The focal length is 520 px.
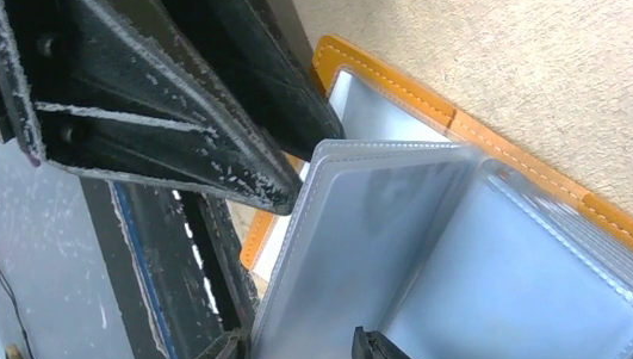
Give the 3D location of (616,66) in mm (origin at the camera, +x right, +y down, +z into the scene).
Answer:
(71, -27, 126)

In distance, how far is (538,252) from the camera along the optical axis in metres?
0.12

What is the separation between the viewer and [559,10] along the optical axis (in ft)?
0.44

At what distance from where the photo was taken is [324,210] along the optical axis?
11.8 cm

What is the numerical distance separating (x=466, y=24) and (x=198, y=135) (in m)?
0.08

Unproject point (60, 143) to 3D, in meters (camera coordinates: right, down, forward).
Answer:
(-0.079, -0.011, 0.160)

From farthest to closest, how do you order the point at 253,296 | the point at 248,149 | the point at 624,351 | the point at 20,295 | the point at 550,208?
the point at 20,295 → the point at 253,296 → the point at 248,149 → the point at 550,208 → the point at 624,351

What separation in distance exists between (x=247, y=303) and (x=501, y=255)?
0.497 ft

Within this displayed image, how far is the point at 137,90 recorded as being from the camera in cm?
15.3

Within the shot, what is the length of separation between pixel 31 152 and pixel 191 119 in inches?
2.12

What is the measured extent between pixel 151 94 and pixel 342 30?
0.233 feet

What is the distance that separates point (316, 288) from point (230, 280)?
0.454 ft

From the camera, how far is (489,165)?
142 millimetres

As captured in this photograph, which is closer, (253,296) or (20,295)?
(253,296)

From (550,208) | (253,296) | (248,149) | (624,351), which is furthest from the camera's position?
(253,296)

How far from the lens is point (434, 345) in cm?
14.6

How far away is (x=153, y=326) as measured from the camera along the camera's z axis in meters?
0.31

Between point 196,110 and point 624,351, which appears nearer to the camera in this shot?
point 624,351

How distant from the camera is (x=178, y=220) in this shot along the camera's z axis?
277mm

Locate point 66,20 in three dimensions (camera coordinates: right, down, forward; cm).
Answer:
(-6.9, -4.3, 14.5)

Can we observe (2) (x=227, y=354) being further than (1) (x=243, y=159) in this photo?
No

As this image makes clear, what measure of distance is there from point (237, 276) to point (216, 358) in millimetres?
143

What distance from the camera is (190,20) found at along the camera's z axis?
17.1cm
